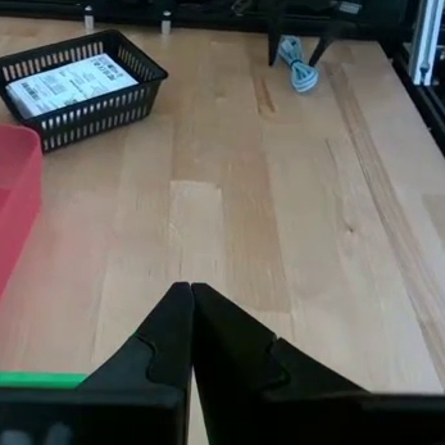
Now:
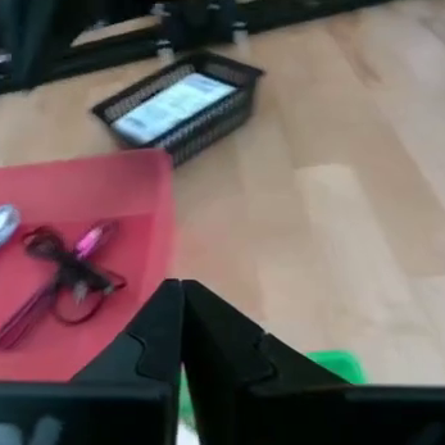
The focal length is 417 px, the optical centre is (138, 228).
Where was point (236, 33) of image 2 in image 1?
[163, 22]
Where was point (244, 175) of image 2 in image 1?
[123, 172]
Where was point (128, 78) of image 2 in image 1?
[42, 37]
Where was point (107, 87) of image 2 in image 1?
[17, 40]
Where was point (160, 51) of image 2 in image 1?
[86, 18]
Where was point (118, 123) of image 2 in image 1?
[12, 87]
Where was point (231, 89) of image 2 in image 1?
[133, 82]
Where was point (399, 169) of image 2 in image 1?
[258, 203]
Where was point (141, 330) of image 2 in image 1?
on the gripper
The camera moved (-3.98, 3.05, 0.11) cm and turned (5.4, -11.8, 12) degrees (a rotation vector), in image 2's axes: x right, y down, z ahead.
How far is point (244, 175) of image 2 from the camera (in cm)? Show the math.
Match in image 1: (123, 172)
Lens distortion: small
Corrected for the turn = (123, 172) rotated by (-5.4, 11.8, -12) degrees = (201, 206)
Disparity in x = 201 - 244 = -43 px
Pixels from centre = 201 - 138 = 63 px
Depth = (focal length · move right - pixels from centre · move ahead) / disparity = (417 · (-3.98) - 63 · 0.11) / (-43) = (-1659.66 - 6.93) / (-43) = -1666.59 / (-43) = 38.8 cm
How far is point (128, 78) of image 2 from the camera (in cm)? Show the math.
Match in image 1: (42, 37)
Lens distortion: small
Corrected for the turn = (42, 37) rotated by (-5.4, 11.8, -12) degrees = (100, 101)
Disparity in x = 100 - 128 = -28 px
Pixels from centre = 100 - 138 = -38 px
Depth = (focal length · move right - pixels from centre · move ahead) / disparity = (417 · (-3.98) - (-38) · 0.11) / (-28) = (-1659.66 - (-4.18)) / (-28) = -1655.48 / (-28) = 59.1 cm
